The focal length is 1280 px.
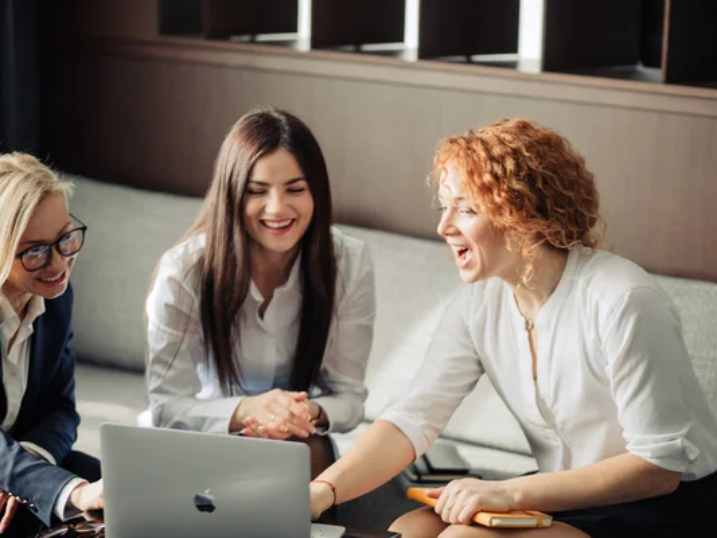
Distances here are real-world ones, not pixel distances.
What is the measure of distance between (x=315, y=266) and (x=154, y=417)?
0.44m

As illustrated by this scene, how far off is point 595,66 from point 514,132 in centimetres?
91

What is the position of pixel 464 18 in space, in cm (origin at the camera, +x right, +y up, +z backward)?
(25, 60, -306)

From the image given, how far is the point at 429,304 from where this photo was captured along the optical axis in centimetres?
291

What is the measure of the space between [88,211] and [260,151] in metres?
1.05

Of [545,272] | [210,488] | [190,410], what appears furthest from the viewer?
[190,410]

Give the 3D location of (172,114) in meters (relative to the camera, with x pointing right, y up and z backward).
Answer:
(-0.51, 0.42, -3.52)

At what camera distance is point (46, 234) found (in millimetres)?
2201

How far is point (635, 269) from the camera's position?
2.09 metres

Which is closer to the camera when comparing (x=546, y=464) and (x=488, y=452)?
(x=546, y=464)

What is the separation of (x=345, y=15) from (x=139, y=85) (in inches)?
26.7

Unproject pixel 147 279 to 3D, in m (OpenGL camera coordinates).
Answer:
(-0.54, -0.03, -3.24)

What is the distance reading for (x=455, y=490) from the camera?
2010mm

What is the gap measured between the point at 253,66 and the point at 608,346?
5.28ft

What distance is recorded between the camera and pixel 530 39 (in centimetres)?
316

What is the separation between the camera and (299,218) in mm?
2488

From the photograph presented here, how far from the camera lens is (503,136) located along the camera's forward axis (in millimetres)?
2095

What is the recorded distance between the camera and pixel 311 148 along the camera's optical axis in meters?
2.50

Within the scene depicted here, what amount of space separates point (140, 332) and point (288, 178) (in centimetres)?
93

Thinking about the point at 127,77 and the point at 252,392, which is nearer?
the point at 252,392

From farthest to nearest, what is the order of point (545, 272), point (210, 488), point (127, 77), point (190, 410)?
point (127, 77)
point (190, 410)
point (545, 272)
point (210, 488)

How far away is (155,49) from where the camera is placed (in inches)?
137
